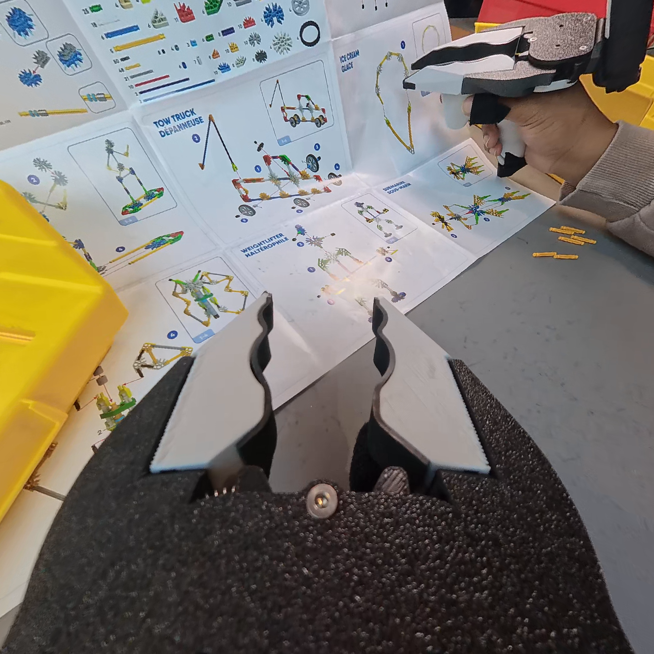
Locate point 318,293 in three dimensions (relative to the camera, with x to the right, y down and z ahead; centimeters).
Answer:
(-0.7, -2.7, 22.3)

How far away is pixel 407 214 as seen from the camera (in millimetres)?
296

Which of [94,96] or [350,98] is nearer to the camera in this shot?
[94,96]

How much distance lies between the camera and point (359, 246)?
0.855ft

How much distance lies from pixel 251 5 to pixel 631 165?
358 millimetres

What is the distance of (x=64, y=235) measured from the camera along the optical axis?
22.0 centimetres

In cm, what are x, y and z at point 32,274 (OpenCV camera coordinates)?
(-14.9, -2.6, 13.9)

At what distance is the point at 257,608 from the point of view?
4.0cm

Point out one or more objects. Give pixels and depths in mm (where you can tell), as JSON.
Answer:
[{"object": "yellow plastic bin", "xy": [46, 318]}, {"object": "grey table", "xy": [530, 371], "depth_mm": 203}, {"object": "large white instruction sheet", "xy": [247, 226], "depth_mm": 257}]

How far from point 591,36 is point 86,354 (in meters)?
0.433

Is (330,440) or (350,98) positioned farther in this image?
(350,98)

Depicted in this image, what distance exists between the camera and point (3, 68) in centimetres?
17.4

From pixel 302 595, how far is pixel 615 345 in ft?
0.992

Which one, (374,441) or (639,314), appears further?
(639,314)

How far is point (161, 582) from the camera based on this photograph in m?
0.042

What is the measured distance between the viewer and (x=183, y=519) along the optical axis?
49mm

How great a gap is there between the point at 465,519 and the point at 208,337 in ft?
0.586

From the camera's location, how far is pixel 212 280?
21.8 cm
